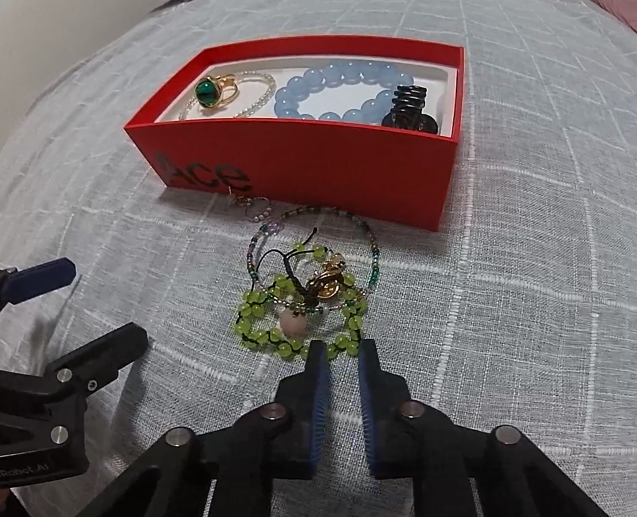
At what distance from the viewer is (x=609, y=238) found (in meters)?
0.114

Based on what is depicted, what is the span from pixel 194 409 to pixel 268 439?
0.064 meters

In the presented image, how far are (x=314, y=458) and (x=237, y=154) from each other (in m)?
0.128

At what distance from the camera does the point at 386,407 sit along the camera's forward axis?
80 millimetres

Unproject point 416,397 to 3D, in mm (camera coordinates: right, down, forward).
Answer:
(36, 51, 104)

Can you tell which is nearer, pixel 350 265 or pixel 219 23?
pixel 350 265

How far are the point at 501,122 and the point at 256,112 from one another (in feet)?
0.502

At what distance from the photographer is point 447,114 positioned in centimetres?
11.8

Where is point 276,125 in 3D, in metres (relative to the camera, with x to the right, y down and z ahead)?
(-0.017, -0.053, 0.116)

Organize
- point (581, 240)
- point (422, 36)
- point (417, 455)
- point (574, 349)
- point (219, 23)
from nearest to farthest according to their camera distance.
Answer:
point (417, 455)
point (574, 349)
point (581, 240)
point (422, 36)
point (219, 23)

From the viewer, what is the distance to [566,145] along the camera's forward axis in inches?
5.88

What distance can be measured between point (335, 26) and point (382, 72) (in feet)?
0.692

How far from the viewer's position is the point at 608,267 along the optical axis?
10.7 cm

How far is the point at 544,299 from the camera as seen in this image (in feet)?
0.362

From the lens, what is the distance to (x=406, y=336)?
0.382ft

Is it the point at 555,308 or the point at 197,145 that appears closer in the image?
the point at 555,308

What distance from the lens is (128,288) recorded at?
153mm

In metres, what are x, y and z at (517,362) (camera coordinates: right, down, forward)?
(0.079, 0.041, 0.101)

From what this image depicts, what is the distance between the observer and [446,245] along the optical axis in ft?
0.433

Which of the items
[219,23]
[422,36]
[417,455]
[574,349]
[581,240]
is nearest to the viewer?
[417,455]

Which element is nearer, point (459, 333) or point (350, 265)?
point (459, 333)

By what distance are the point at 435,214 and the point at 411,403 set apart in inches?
3.22

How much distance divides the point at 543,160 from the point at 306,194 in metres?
0.143
